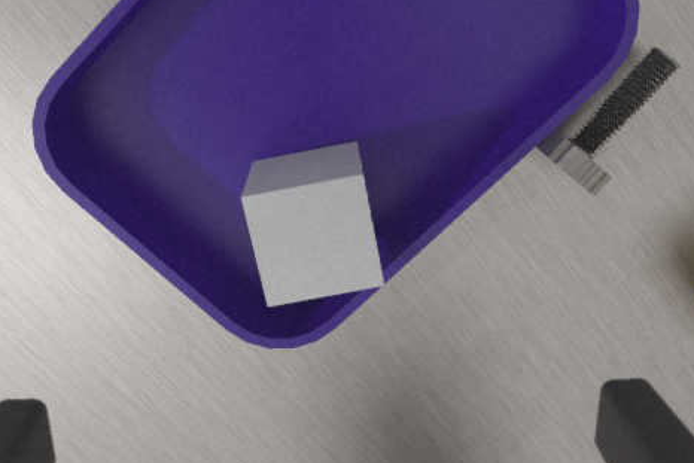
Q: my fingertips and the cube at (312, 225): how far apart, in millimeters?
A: 50 mm
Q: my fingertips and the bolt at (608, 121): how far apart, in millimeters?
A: 98 mm
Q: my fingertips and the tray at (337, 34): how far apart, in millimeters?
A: 90 mm
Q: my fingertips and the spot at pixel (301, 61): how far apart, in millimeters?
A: 87 mm
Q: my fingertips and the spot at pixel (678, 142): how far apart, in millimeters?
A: 120 mm
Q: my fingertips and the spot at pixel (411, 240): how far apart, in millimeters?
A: 64 mm
